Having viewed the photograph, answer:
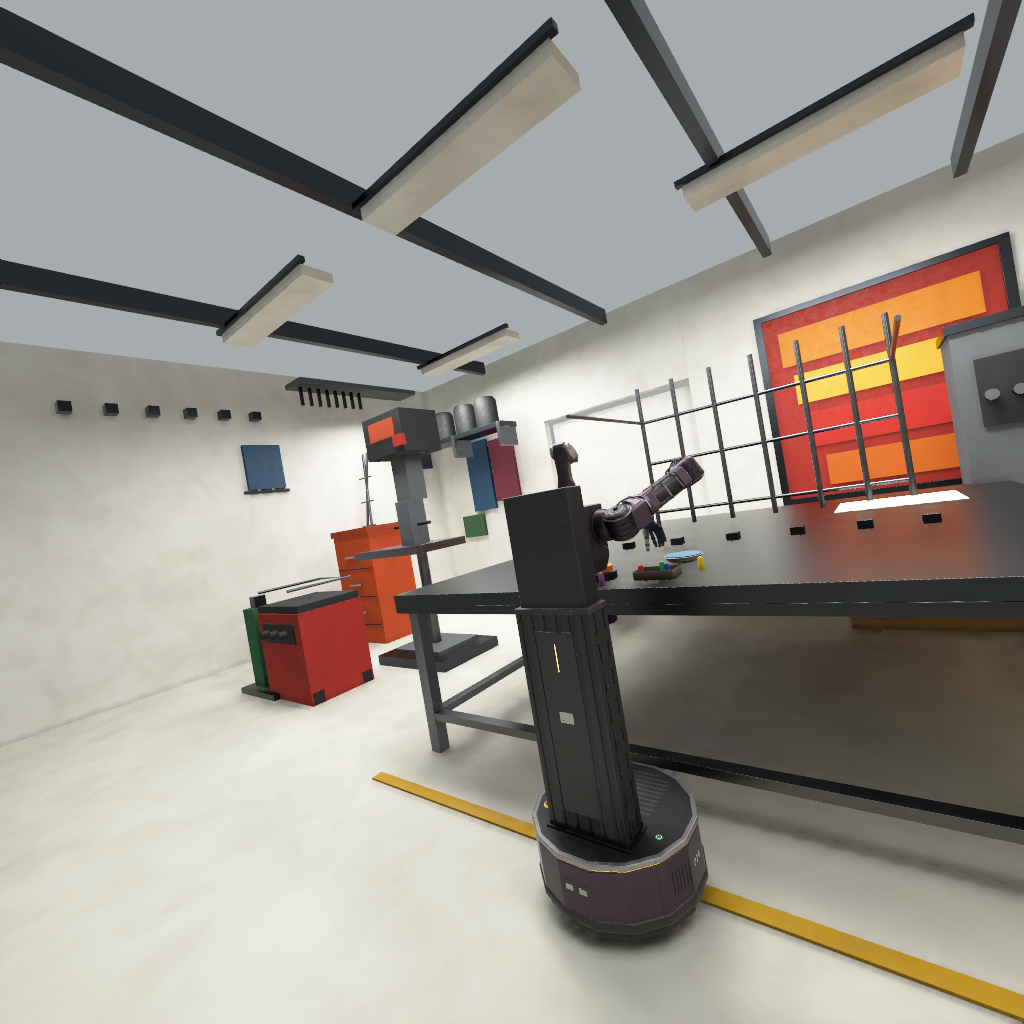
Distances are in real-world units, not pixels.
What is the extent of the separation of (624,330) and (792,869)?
559.7 cm

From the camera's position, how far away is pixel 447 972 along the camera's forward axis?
1315mm

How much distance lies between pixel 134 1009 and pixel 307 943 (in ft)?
1.533

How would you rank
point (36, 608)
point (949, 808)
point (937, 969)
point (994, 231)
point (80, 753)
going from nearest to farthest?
point (937, 969)
point (949, 808)
point (80, 753)
point (994, 231)
point (36, 608)

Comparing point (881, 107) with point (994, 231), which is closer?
point (881, 107)

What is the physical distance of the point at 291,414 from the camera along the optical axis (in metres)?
6.303

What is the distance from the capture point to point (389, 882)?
5.538 feet

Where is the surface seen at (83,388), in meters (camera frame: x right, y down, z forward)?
(-4.223, -1.217, 4.671)

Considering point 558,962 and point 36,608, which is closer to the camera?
point 558,962

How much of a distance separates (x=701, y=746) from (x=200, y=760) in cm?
300.3

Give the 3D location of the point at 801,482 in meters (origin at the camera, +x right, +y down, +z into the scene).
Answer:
(2.997, -0.305, 4.906)

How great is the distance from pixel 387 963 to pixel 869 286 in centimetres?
584.6

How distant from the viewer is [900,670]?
261.9 centimetres

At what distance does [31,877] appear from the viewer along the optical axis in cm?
207.6

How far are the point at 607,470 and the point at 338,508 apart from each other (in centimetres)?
377.9

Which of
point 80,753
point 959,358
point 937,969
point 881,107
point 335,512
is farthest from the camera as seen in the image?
point 335,512

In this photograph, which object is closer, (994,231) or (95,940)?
(95,940)

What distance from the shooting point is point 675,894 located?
50.91 inches

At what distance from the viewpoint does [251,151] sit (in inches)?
98.80

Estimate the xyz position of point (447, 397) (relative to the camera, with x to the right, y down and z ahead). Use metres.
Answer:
(-1.071, -1.901, 7.869)

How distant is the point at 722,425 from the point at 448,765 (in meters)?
4.564

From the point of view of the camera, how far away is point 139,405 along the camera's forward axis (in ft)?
16.436

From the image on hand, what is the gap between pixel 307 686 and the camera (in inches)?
143.70
